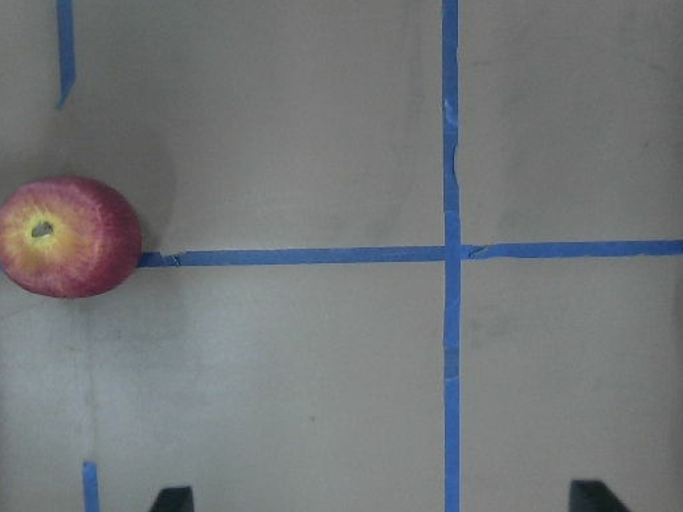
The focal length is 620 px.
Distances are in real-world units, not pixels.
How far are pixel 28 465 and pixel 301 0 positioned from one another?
0.356m

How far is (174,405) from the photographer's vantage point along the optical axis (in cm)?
40.8

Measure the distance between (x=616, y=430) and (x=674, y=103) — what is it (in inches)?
8.44

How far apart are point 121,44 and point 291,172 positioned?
0.133 m

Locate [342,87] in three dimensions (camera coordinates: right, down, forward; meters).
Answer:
(0.000, -0.105, 0.391)

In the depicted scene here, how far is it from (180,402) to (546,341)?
0.245 metres

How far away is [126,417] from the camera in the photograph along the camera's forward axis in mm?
409

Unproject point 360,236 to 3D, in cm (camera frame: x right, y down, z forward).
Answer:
(1.2, -1.3, 39.8)

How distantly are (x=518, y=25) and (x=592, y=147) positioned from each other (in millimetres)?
89

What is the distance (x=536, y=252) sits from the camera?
0.399 metres

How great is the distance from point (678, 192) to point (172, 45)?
1.093 feet

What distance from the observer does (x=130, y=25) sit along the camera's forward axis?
387 millimetres

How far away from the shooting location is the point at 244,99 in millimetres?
391

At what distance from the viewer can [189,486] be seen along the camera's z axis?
413mm

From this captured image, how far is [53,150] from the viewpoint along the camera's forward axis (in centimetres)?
39.4

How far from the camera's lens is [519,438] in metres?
0.410

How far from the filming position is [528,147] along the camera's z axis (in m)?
0.394

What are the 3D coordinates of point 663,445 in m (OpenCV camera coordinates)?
(0.216, 0.127, 0.410)
